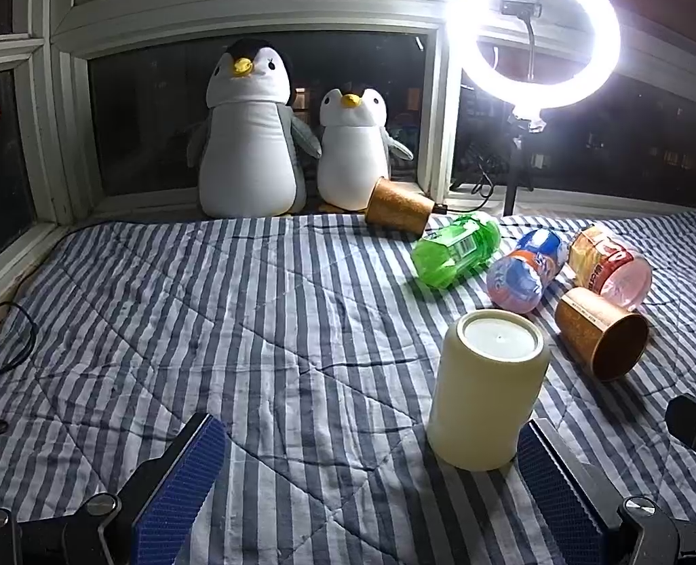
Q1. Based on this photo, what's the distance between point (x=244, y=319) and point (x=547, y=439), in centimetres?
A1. 37.1

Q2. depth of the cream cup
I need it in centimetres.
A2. 24.2

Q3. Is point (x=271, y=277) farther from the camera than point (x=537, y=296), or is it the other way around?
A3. point (x=271, y=277)

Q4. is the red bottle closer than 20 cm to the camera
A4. No

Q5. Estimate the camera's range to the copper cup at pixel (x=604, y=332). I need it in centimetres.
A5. 31.8

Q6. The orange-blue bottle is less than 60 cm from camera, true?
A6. Yes

